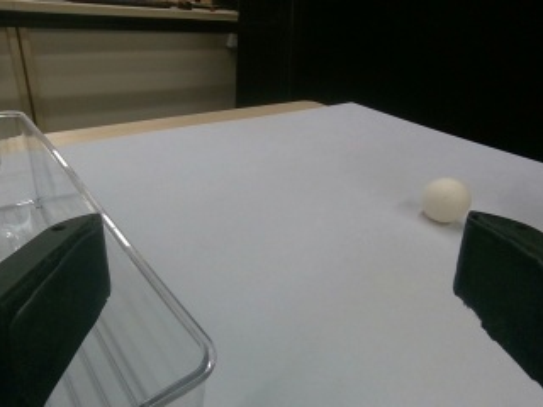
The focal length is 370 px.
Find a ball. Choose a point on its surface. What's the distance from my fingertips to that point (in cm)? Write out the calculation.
Where the fingertips would meet: pixel (275, 228), depth ≈ 11.4 cm
Ball: pixel (445, 199), depth ≈ 31.1 cm
Ahead = object depth − fingertip depth = 31.1 − 11.4 = 19.7 cm
Right of the fingertips ≈ 16.1 cm
Down from the fingertips ≈ -1.1 cm
Straight-line distance = √(ahead² + right² + down²) = √(19.7² + 16.1² + (-1.1)²) = 25.5 cm
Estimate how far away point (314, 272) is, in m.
0.258
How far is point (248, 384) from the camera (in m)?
0.179
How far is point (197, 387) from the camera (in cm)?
10.2
